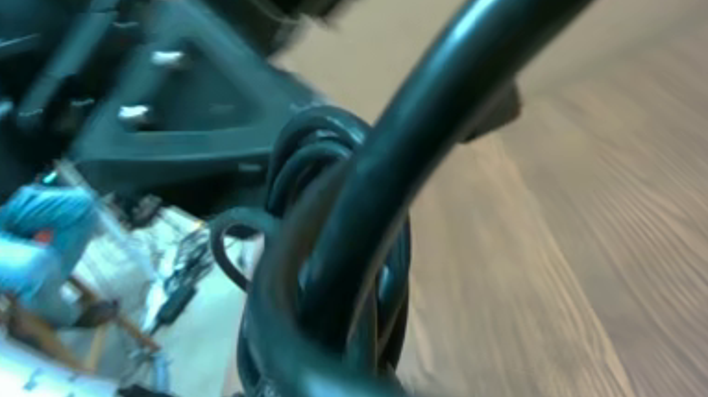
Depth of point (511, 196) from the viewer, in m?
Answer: about 0.755 m
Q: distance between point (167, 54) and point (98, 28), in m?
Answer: about 0.039 m
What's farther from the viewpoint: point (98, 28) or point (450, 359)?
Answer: point (450, 359)
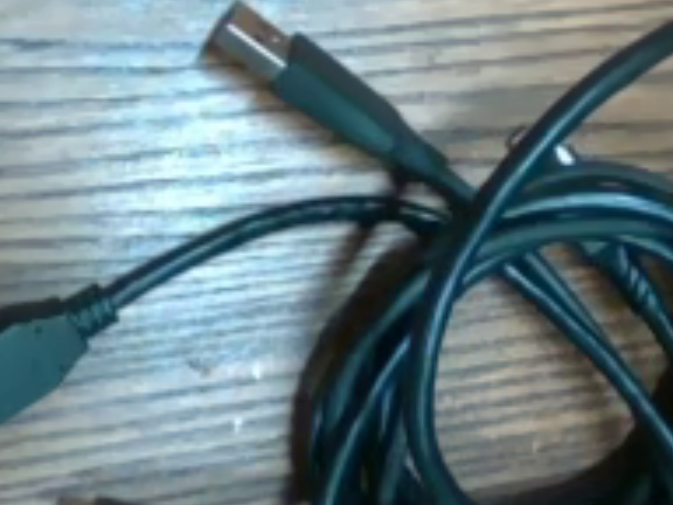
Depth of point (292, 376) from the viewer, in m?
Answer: about 0.218 m
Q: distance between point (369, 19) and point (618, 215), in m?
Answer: about 0.061 m
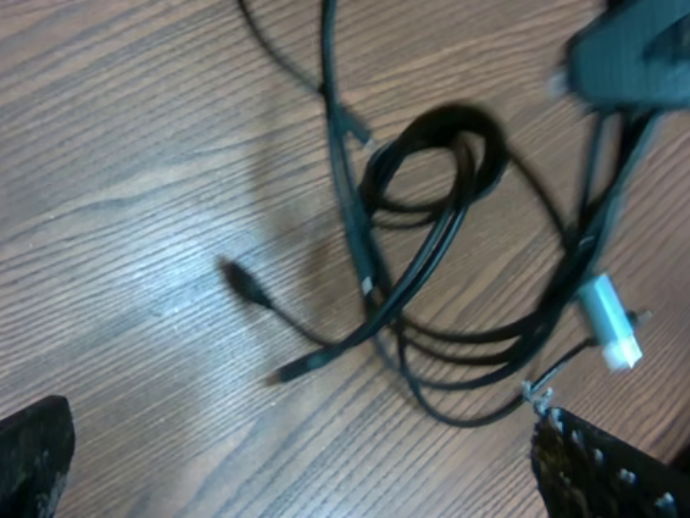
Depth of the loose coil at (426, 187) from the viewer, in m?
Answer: about 0.350 m
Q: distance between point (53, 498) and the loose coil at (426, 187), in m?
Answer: about 0.305 m
